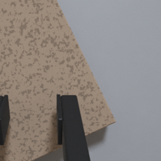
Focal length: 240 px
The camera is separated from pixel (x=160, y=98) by 7.1 inches.
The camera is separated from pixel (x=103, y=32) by 6.8 inches.
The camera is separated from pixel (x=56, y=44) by 5.9 inches.
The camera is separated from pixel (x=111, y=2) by 6.8 inches.
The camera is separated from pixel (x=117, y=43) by 6.9 inches.
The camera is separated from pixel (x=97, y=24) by 6.8 inches.
